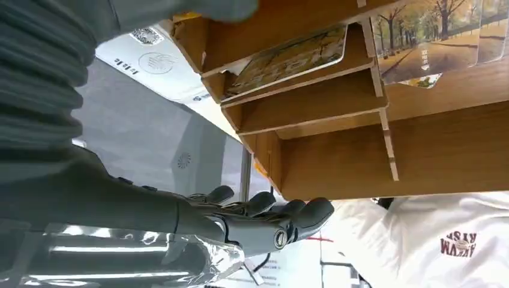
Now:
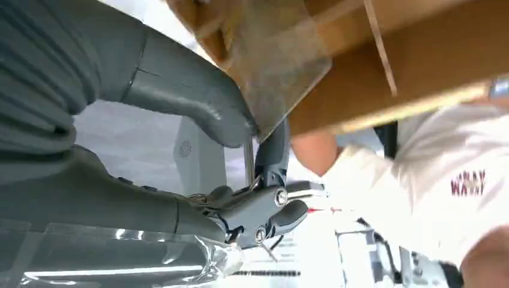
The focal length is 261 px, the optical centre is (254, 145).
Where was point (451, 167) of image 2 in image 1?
[444, 226]
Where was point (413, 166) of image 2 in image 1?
[406, 218]
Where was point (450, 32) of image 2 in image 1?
[453, 133]
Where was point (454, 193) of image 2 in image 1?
[444, 251]
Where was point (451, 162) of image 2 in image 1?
[444, 220]
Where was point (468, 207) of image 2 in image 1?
[458, 268]
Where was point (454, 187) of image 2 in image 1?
[443, 245]
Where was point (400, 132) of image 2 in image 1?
hidden
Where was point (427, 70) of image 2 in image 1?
[429, 165]
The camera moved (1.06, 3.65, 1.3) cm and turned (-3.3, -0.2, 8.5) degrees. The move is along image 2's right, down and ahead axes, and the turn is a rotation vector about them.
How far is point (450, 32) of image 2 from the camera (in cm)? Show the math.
In image 1: (453, 133)
Lens distortion: small
Without the rotation = (453, 133) rotated by (3.3, 0.2, -8.5) degrees = (451, 88)
Disparity in y = 88 - 32 = 56 px
Pixels from centre = 88 - 145 = -57 px
Depth = (focal length × move down - pixels from centre × move ahead) / disparity = (261 × 3.65 - (-57) × 1.3) / 56 = (952.65 - (-74.1)) / 56 = 1026.75 / 56 = 18.3 cm
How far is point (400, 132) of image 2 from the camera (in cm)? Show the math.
In image 1: hidden, so can't triangulate
Depth ≈ 70.9 cm
